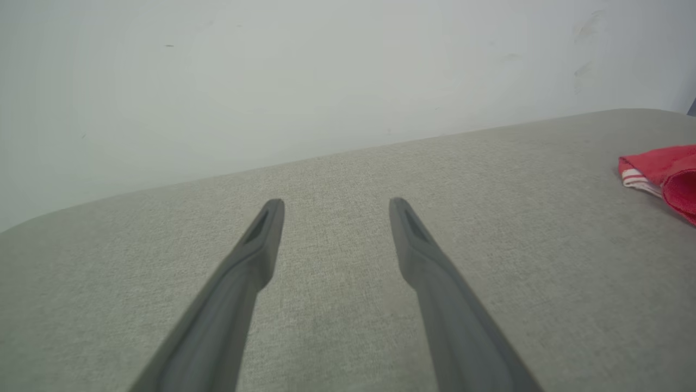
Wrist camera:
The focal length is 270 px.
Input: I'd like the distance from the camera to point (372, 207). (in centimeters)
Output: 25.6
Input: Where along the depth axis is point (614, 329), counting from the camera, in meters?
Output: 0.141
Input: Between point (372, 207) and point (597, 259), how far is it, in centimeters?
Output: 17.3
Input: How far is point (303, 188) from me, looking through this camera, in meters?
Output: 0.303
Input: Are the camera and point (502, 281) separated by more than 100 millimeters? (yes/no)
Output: yes
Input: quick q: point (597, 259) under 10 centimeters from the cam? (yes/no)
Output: no
